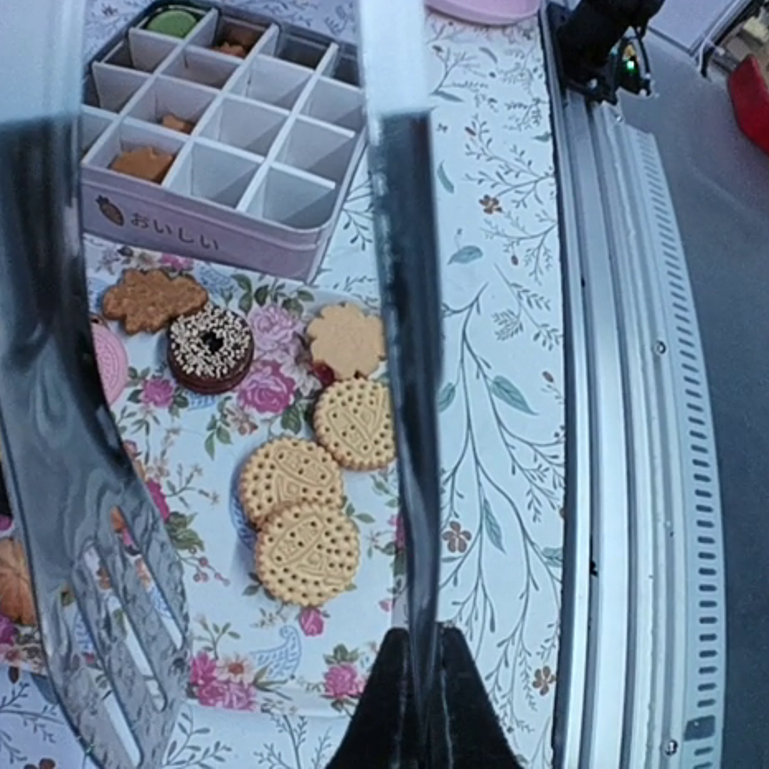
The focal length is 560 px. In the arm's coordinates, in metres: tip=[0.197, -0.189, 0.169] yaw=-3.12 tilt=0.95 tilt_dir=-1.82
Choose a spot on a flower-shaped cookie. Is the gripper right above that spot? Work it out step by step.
Flower-shaped cookie: pixel (345, 335)
Where the gripper would land: (298, 630)
Offset right in the image ≈ 0.013 m
Offset up in the image ≈ 0.147 m
Image right, in the arm's axes = (cos(yaw), sin(yaw)) = (cos(-3.12), sin(-3.12)) = (-1.000, -0.022)
Image up, in the arm's axes = (-sin(yaw), cos(yaw)) = (0.022, -1.000)
Move = offset right · image right + offset up · image up = 0.013 · (-1.000, -0.022) + 0.147 · (0.022, -1.000) = (-0.010, -0.147) m
Target = tip + move = (0.197, -0.189) + (-0.010, -0.147) = (0.187, -0.336) m
Length of the move = √((-0.010)² + (-0.147)²) = 0.147 m
Lined up (within 0.02 m)? 0.147 ≥ 0.02, so no
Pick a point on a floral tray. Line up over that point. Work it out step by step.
Floral tray: pixel (268, 654)
Where the gripper would land: (298, 630)
Offset right in the image ≈ -0.013 m
Offset up in the image ≈ -0.013 m
Image right, in the arm's axes = (cos(yaw), sin(yaw)) = (cos(-3.12), sin(-3.12)) = (-1.000, -0.022)
Image up, in the arm's axes = (-sin(yaw), cos(yaw)) = (0.022, -1.000)
Move = offset right · image right + offset up · image up = -0.013 · (-1.000, -0.022) + (-0.013) · (0.022, -1.000) = (0.013, 0.013) m
Target = tip + move = (0.197, -0.189) + (0.013, 0.013) = (0.210, -0.176) m
Length of the move = √(0.013² + 0.013²) = 0.018 m
Lined up before the move (within 0.02 m)? 0.018 < 0.02, so yes
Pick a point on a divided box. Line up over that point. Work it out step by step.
Divided box: pixel (250, 195)
Where the gripper would land: (298, 630)
Offset right in the image ≈ -0.049 m
Offset up in the image ≈ 0.198 m
Image right, in the arm's axes = (cos(yaw), sin(yaw)) = (cos(-3.12), sin(-3.12)) = (-1.000, -0.022)
Image up, in the arm's axes = (-sin(yaw), cos(yaw)) = (0.022, -1.000)
Move = offset right · image right + offset up · image up = -0.049 · (-1.000, -0.022) + 0.198 · (0.022, -1.000) = (0.053, -0.197) m
Target = tip + move = (0.197, -0.189) + (0.053, -0.197) = (0.250, -0.386) m
Length of the move = √(0.053² + (-0.197)²) = 0.204 m
Lined up before the move (within 0.02 m)? 0.204 ≥ 0.02, so no
